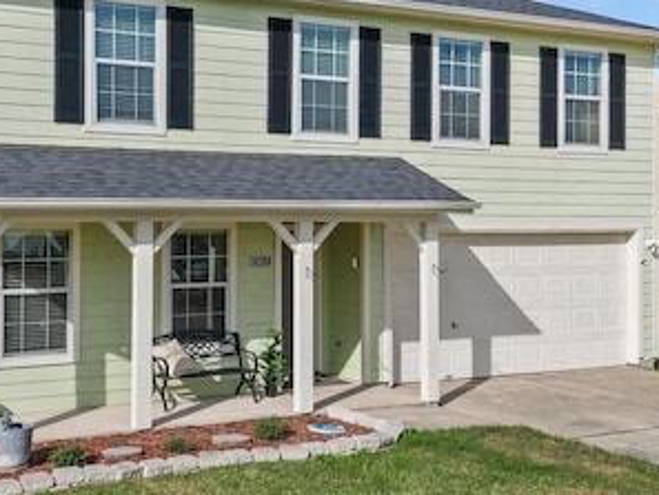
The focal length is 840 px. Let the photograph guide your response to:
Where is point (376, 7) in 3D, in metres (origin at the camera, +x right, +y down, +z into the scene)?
(0.60, -3.23, 11.31)

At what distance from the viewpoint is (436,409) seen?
1047cm

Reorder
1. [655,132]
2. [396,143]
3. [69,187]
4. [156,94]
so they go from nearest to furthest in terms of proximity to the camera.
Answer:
[69,187]
[156,94]
[396,143]
[655,132]

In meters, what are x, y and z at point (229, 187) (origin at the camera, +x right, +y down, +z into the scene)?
(-1.14, -0.68, 9.36)

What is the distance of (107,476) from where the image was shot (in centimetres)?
709

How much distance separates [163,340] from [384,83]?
476 cm

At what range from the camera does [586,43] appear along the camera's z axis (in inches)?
530

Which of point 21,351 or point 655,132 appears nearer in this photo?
point 21,351

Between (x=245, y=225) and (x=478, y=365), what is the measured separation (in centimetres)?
437

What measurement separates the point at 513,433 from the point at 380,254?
3.35 metres

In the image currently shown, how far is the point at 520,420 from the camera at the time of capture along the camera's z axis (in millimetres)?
10104

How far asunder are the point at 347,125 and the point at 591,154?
4.40 meters

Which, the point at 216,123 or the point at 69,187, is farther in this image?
the point at 216,123

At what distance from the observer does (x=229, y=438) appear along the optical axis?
8344 mm

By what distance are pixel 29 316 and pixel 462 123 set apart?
681cm

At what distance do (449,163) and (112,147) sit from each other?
5.09 metres

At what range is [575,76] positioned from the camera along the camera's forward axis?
13.5m

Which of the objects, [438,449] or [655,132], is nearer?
[438,449]

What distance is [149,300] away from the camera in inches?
335

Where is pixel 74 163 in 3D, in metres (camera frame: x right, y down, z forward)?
(-2.81, -0.93, 8.91)

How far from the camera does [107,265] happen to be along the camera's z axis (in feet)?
31.5

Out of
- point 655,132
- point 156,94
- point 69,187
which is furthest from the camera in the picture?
point 655,132

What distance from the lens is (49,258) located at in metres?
9.28
